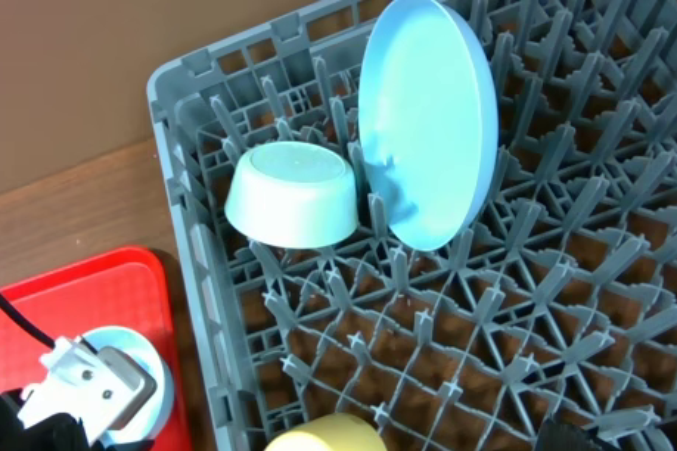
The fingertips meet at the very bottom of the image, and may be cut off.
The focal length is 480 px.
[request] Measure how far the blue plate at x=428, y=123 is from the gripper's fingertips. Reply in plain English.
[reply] Distance from the fingertips to the blue plate: 32.8 cm.
